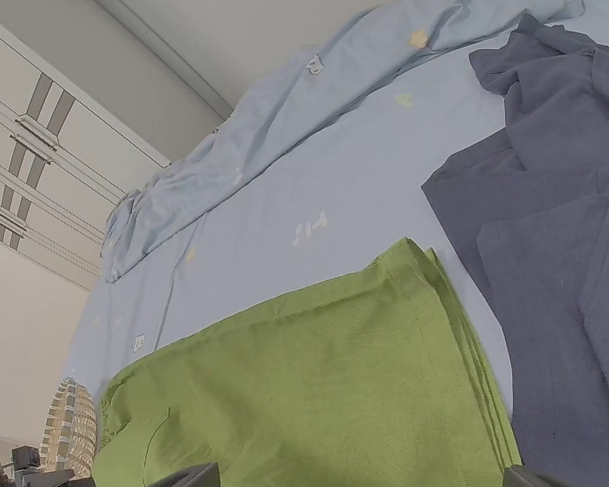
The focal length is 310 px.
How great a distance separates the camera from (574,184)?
0.571 ft

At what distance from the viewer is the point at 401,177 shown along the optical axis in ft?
1.05

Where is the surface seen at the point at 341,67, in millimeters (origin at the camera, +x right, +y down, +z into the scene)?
(54, -304, 520)

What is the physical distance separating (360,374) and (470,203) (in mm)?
161

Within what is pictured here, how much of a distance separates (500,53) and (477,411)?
407 mm

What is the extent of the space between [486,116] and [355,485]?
0.36 m

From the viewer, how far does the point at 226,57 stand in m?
1.44

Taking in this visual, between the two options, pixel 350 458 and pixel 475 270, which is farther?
pixel 475 270

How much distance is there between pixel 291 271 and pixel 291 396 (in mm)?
143

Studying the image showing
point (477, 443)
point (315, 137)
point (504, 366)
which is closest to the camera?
point (477, 443)

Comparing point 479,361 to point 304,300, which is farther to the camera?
point 304,300

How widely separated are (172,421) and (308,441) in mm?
180

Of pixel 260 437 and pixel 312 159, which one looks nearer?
pixel 260 437

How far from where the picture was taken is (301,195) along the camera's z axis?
16.98 inches

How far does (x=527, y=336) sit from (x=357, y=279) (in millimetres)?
136

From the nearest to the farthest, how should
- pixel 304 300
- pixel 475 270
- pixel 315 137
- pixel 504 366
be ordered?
pixel 504 366
pixel 475 270
pixel 304 300
pixel 315 137

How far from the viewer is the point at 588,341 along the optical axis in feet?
0.40

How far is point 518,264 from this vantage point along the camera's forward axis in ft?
0.56

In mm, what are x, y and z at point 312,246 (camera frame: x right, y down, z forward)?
(9, 3, 345)

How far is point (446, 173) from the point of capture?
0.27 metres

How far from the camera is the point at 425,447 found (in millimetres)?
144

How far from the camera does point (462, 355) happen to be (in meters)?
0.17

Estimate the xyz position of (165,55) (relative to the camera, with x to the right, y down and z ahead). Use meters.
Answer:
(-0.689, -0.931, 1.429)
